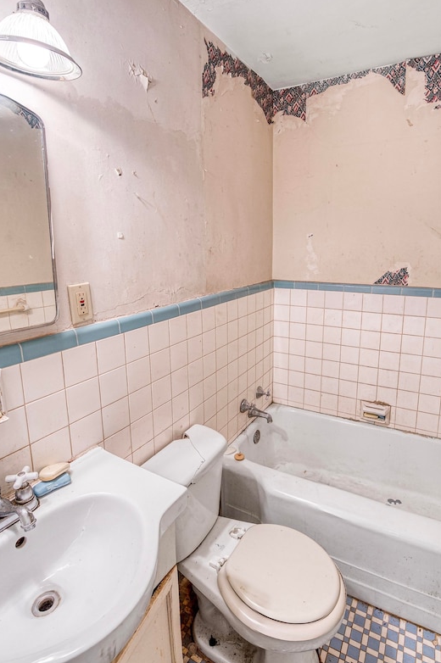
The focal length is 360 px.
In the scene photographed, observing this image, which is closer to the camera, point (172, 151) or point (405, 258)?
point (172, 151)

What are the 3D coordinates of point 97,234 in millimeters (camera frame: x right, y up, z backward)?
(-366, 287, -1084)

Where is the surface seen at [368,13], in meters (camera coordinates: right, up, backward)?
(0.56, 1.22, -1.41)

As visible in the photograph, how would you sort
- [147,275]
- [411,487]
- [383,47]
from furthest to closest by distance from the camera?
[411,487], [383,47], [147,275]

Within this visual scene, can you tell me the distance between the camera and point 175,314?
1.41m

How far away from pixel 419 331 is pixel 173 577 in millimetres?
1667

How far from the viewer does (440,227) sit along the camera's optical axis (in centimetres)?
182

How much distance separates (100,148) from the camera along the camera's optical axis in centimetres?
106

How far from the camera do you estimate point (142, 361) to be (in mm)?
1277

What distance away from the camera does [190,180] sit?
1452mm

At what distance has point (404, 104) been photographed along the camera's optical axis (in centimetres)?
180

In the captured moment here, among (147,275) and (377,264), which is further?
(377,264)

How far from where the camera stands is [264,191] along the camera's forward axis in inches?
81.9

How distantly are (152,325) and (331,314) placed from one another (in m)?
1.25

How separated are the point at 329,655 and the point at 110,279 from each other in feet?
5.27

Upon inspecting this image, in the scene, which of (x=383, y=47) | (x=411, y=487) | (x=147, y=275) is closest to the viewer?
(x=147, y=275)

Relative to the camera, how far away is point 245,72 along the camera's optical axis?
1.78 m

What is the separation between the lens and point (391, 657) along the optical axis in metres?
1.36

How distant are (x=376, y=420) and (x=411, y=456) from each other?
10.0 inches

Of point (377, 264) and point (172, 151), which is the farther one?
point (377, 264)

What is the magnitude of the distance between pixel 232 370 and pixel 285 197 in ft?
3.57

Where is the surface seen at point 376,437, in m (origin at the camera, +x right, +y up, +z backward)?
(0.89, -0.61, -2.09)

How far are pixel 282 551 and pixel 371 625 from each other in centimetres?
61
